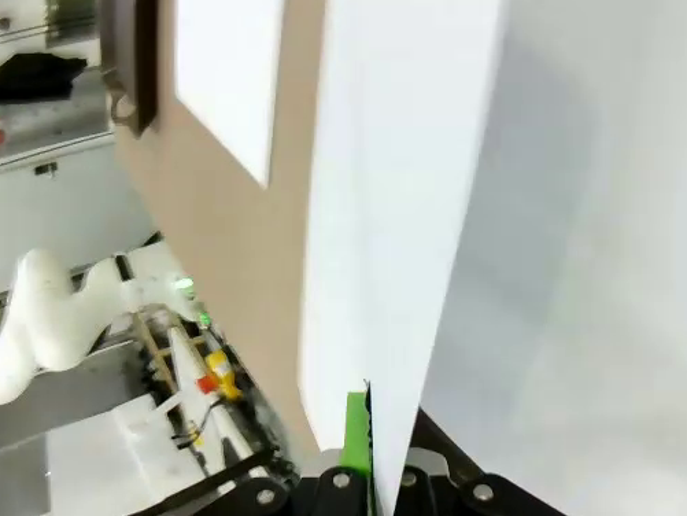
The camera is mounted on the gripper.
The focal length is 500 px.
Where in the image can you see the held sheet? (588, 203)
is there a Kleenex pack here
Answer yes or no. no
